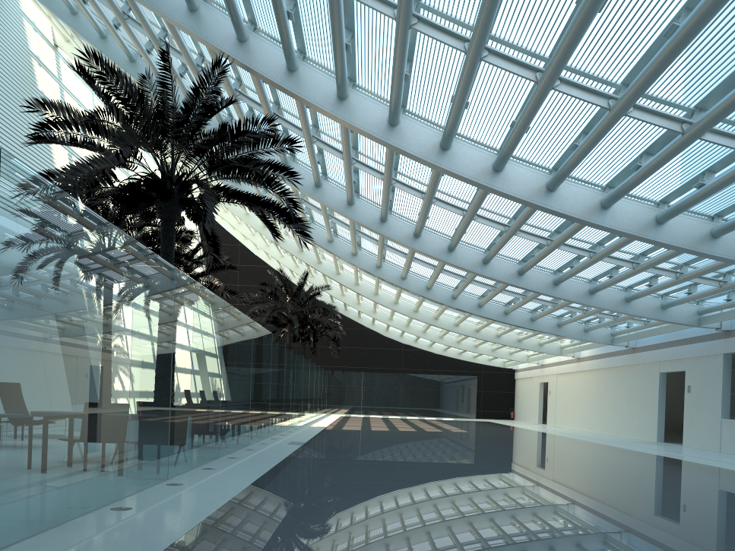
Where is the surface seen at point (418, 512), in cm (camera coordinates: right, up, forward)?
(52, -240, 646)

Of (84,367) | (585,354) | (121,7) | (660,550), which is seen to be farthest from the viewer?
(585,354)

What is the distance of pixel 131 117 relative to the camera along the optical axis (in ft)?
35.4

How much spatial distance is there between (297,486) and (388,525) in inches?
101

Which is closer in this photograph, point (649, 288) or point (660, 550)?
point (660, 550)

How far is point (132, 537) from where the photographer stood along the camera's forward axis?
483 cm

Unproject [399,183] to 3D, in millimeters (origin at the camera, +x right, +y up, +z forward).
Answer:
(688, 1925, 14837)

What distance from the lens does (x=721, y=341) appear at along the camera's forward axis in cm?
1754

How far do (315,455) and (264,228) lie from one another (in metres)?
18.9

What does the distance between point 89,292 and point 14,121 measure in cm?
1680

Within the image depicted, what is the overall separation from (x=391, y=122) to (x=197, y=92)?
133 inches

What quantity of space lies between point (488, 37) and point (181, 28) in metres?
5.80

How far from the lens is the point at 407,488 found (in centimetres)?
824

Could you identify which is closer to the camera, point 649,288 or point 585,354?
point 649,288

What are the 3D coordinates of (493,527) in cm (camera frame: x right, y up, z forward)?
(117, -230, 580)

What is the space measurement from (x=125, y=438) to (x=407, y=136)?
7169 mm

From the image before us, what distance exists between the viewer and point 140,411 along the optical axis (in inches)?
277

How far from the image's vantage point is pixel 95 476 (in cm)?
579

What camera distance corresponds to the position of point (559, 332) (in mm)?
23284

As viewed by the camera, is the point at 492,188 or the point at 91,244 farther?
the point at 492,188

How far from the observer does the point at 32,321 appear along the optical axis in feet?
15.8

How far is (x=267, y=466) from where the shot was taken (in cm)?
1019

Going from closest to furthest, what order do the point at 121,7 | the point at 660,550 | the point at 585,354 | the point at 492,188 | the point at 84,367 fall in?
the point at 660,550, the point at 84,367, the point at 492,188, the point at 121,7, the point at 585,354
